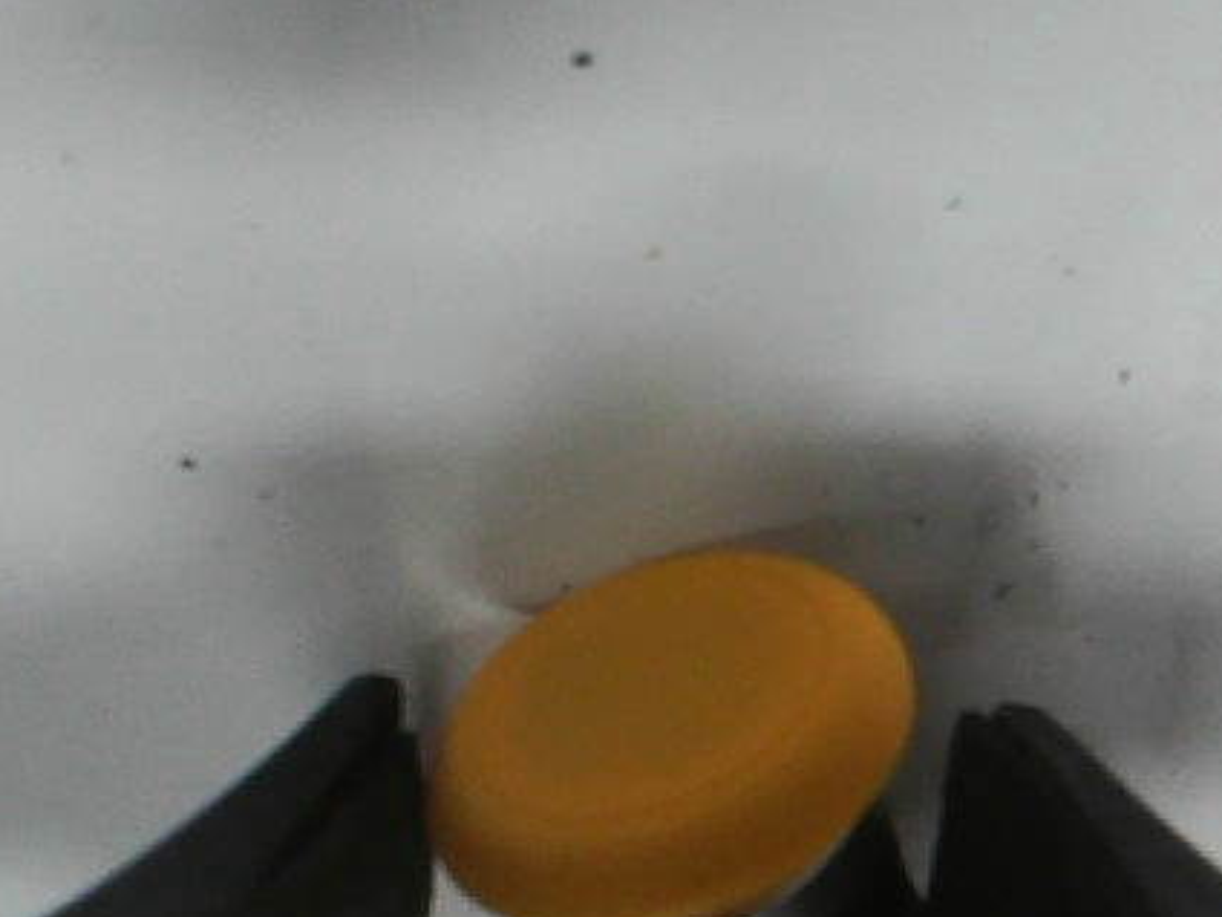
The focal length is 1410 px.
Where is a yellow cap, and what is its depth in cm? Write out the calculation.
Position in the image: (664, 751)
Edges: (478, 899), (863, 591)
Apparent size = √((863 - 478)² + (899 - 591)²) = 493 px
Physical size ≈ 3.7 cm
Depth = focal length · physical size / apparent size = 1410 · 3.7 / 493 = 10.6 cm
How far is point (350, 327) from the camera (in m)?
0.111
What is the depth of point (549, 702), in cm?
11.0
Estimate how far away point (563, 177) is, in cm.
11.0
